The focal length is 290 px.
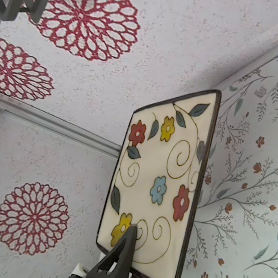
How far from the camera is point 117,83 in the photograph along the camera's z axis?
2.244 ft

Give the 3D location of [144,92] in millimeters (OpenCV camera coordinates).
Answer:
(18, -103, 693)

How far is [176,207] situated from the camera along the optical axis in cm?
32.3

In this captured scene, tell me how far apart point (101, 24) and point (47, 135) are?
0.416m

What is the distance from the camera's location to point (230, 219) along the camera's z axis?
0.418 meters

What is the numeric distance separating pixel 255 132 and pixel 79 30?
37.3 cm

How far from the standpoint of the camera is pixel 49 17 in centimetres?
56.2

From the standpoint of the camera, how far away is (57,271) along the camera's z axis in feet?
2.543

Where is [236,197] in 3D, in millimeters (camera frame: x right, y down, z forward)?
(152, 85, 424)

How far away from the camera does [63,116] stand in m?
0.850

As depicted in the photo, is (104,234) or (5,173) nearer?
(104,234)

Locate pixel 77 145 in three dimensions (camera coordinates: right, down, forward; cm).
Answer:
(-17.6, 2.0, 91.2)

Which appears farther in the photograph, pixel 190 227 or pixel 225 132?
pixel 225 132

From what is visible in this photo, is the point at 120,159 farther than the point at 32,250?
No

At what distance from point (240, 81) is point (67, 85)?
0.414 metres

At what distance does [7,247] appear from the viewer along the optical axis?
736 millimetres

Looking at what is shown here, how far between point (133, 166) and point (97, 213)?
0.470m

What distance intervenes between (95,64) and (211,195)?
36.5 centimetres

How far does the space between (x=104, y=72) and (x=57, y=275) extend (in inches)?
19.54

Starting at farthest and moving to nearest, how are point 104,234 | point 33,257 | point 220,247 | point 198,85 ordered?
point 33,257 → point 198,85 → point 104,234 → point 220,247

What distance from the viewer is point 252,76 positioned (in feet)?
1.597

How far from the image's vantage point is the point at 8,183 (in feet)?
2.562

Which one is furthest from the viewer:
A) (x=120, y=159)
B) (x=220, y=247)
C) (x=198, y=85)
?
(x=198, y=85)
